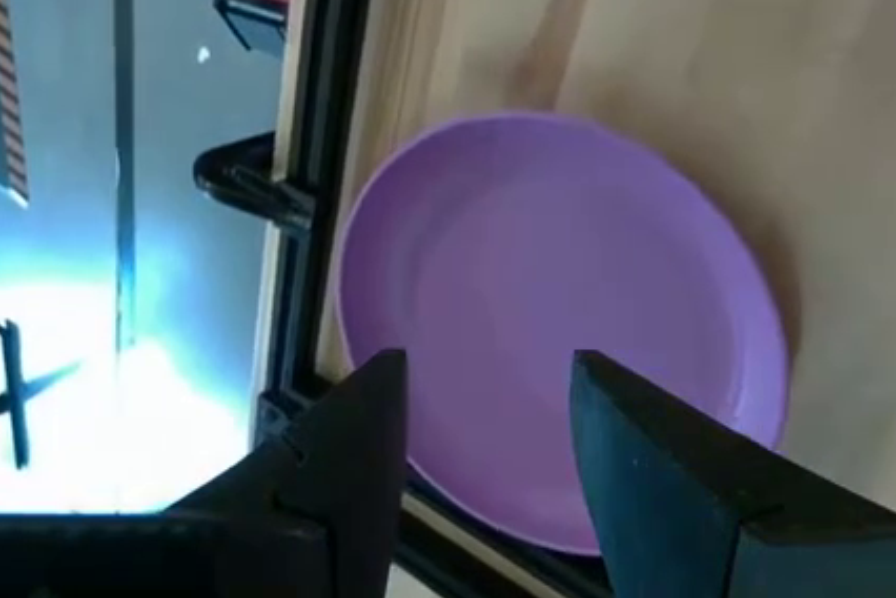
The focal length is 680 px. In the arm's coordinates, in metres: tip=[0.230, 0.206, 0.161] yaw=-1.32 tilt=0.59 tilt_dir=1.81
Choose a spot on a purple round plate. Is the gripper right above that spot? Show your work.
Purple round plate: pixel (537, 245)
Where the gripper would land: (733, 181)
Gap right in the image ≈ -0.074 m
Gap up in the image ≈ -0.037 m
Image right, in the arm's axes = (cos(yaw), sin(yaw)) = (cos(-1.32), sin(-1.32)) = (0.248, -0.969)
Image up, in the arm's axes = (-sin(yaw), cos(yaw)) = (0.969, 0.248)
Move = gap right × image right + gap up × image up = -0.074 × (0.248, -0.969) + (-0.037) × (0.969, 0.248) = (-0.054, 0.063) m
New position = tip + move = (0.230, 0.206) + (-0.054, 0.063) = (0.176, 0.269) m
Length of the move = √((-0.054)² + 0.063²) = 0.083 m
Lined up (within 0.02 m)? 0.083 ≥ 0.02, so no
